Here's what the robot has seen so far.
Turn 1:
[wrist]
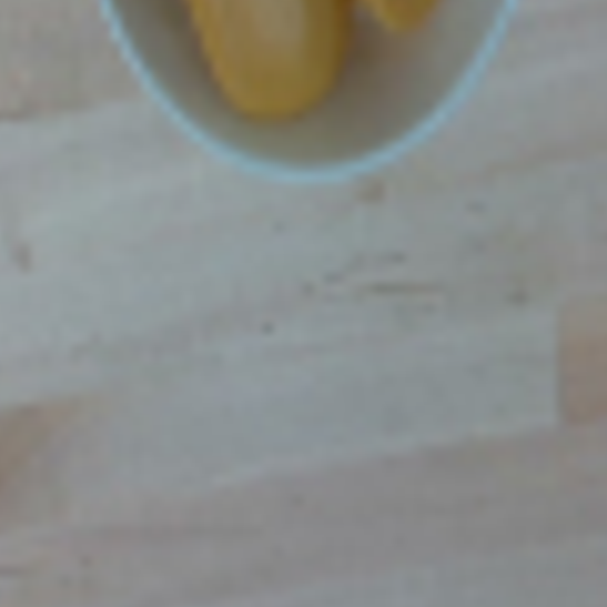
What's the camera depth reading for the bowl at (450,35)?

Approximately 0.312 meters.

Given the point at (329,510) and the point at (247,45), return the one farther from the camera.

The point at (329,510).

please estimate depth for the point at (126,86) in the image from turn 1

Approximately 0.362 meters.

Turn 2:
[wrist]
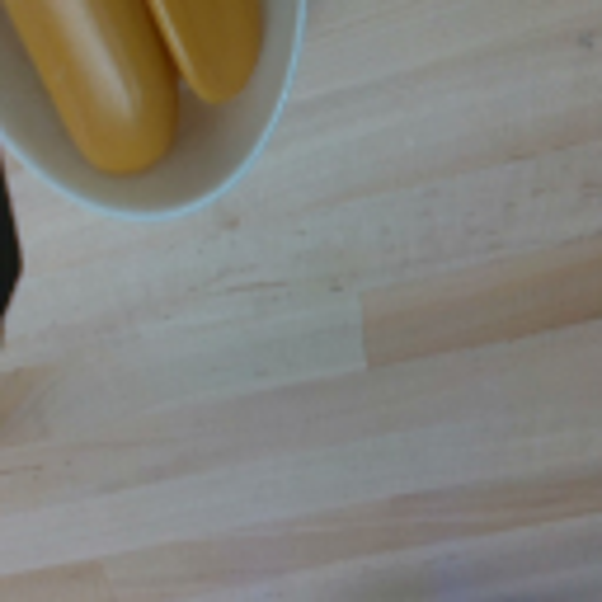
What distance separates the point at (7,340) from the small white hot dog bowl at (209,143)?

Approximately 0.149 meters.

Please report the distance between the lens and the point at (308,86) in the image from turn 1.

Approximately 0.314 meters.

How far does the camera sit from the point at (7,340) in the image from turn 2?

Approximately 0.281 meters.

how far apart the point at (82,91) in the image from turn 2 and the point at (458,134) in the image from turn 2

Approximately 0.145 meters.

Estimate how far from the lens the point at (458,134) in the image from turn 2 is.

Approximately 0.240 meters.

